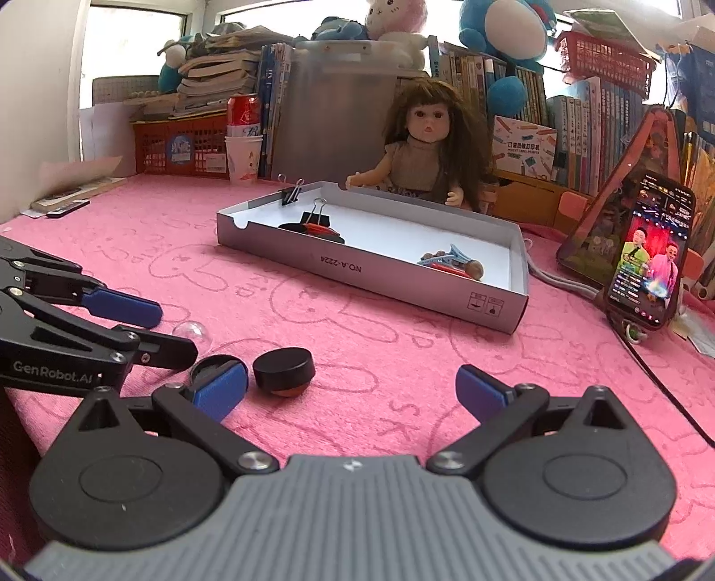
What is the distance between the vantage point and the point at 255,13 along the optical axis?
28.27 inches

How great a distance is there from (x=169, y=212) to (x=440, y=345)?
41.7 cm

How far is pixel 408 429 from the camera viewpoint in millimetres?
158

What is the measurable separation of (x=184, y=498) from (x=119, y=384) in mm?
93

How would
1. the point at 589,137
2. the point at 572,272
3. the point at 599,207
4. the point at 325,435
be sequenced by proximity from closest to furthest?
the point at 325,435 → the point at 599,207 → the point at 572,272 → the point at 589,137

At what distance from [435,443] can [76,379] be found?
163 mm

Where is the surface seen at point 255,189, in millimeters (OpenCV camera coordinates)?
(-179, -174, 576)

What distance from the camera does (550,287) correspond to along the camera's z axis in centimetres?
32.8

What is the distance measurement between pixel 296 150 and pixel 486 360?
0.565 meters

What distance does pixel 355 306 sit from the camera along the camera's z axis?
25.8cm

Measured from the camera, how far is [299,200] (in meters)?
0.460

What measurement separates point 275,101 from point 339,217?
344mm

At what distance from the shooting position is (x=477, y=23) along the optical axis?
0.450 m

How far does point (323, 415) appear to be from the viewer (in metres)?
0.163

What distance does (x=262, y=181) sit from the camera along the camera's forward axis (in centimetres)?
63.3

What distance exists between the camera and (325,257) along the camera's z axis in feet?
0.923

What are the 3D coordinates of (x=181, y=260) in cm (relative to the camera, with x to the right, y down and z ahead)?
(-17.0, -2.3, 29.8)

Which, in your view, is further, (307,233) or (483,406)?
(307,233)

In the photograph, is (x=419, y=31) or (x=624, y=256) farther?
(x=419, y=31)

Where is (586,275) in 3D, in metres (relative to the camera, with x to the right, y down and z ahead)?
(0.295, -0.011, 0.348)

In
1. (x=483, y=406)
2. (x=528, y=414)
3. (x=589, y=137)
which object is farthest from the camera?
(x=589, y=137)

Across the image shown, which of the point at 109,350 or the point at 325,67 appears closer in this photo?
the point at 109,350

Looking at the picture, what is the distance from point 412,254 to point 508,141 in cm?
32.8
